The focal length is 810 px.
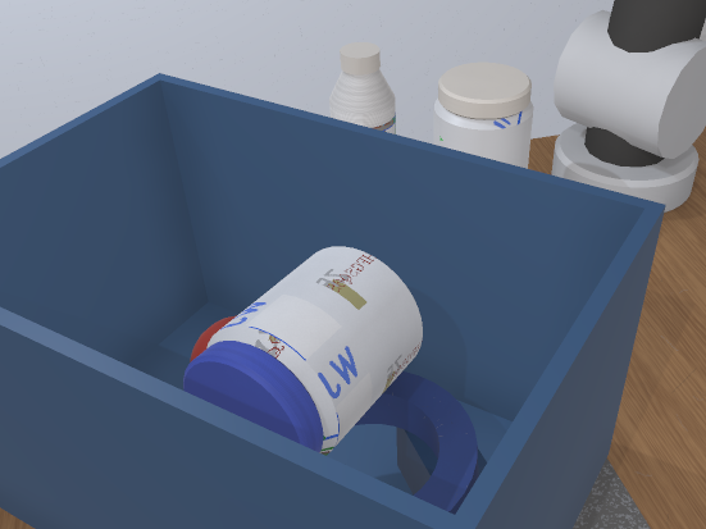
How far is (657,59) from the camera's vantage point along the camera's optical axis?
0.588m

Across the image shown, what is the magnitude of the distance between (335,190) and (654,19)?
11.58 inches

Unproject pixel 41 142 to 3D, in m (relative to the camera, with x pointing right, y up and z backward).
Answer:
(-0.159, 0.062, -0.429)

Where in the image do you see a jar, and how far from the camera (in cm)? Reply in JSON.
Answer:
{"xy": [313, 349], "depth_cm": 33.9}

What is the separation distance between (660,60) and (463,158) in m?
0.271

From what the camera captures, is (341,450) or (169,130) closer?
(341,450)

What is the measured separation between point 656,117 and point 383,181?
0.265 m

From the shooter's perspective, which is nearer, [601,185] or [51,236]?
[51,236]

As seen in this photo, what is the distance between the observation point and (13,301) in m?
0.439

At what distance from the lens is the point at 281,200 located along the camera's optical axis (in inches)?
19.05

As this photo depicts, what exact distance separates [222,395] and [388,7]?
1.971 feet

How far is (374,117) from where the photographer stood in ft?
2.050

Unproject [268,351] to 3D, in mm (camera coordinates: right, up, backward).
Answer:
(-35, -36, -337)

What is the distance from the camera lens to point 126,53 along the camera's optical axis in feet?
2.676

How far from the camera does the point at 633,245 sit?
0.333 metres

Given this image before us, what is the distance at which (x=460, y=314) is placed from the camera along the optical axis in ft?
1.487

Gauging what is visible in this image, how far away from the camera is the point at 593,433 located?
0.380m

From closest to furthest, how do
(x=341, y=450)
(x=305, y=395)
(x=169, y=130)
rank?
(x=305, y=395) → (x=341, y=450) → (x=169, y=130)
